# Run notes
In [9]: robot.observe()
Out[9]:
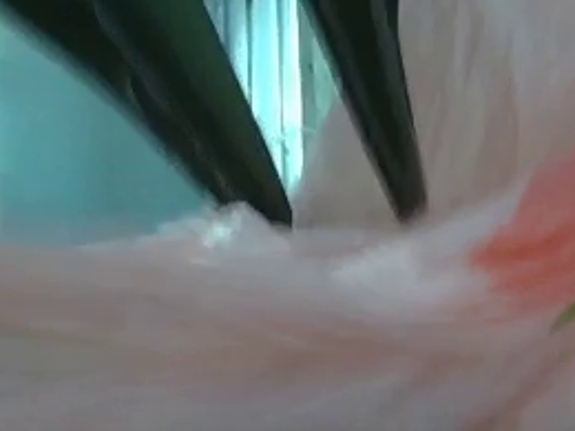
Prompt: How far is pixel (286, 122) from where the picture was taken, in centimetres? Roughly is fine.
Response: About 46 centimetres.

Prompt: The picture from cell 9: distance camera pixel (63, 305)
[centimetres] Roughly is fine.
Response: It's roughly 8 centimetres from the lens.

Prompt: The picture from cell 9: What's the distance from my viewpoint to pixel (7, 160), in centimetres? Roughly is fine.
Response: 84 centimetres or so.

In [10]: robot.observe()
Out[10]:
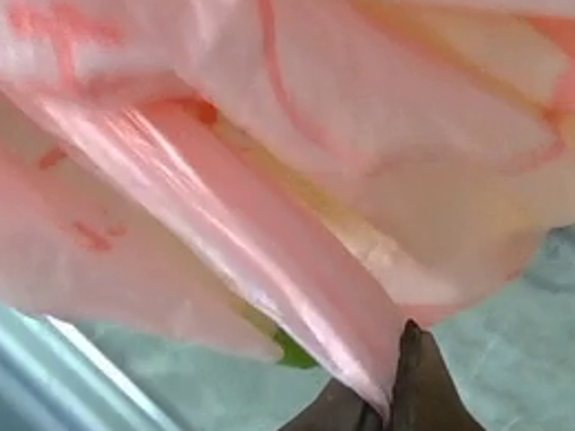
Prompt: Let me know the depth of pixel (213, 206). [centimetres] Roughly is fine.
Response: I'd estimate 13 centimetres.

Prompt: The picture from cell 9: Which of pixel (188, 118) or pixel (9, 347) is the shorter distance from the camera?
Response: Pixel (9, 347) is closer.

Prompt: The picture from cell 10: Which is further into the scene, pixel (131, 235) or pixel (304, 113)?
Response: Pixel (131, 235) is more distant.

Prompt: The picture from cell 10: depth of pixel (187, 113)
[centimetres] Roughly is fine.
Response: Roughly 13 centimetres.

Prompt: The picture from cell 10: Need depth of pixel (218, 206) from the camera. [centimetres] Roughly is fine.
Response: 13 centimetres from the camera.

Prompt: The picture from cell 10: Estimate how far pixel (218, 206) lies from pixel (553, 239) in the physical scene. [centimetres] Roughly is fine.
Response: Straight line: 12 centimetres.

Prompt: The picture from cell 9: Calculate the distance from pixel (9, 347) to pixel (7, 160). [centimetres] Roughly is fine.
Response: 79 centimetres or so.

